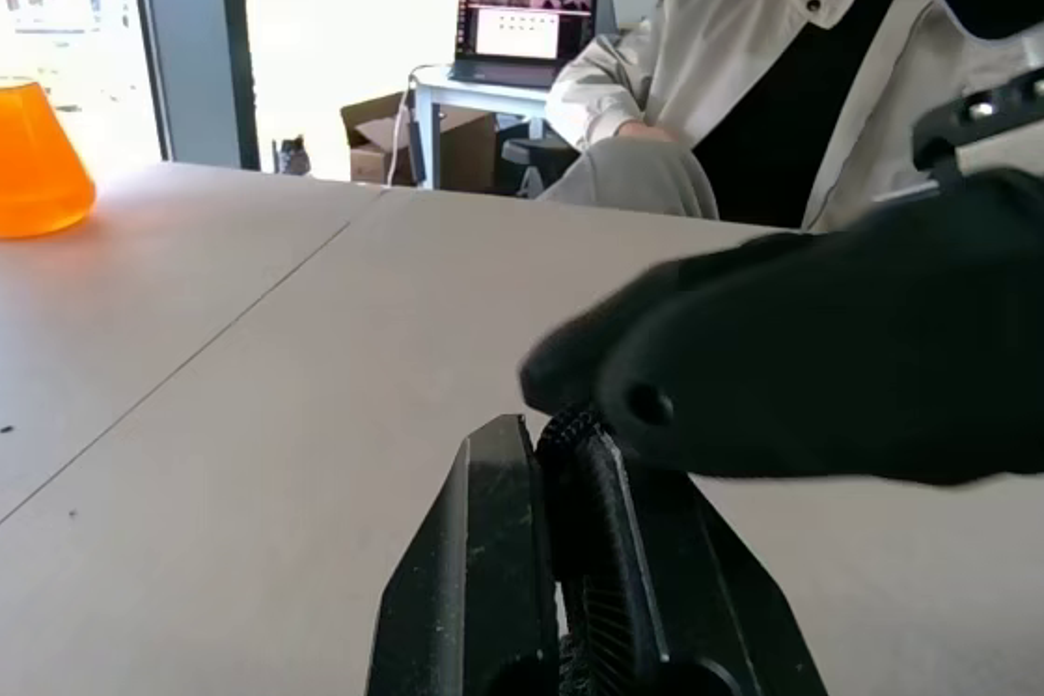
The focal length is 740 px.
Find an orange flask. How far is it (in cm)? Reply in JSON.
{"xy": [8, 170], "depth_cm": 47.8}
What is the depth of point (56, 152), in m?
0.500
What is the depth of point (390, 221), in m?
0.561
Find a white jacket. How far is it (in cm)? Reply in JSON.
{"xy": [686, 64], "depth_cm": 102.7}
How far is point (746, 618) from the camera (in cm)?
6.4
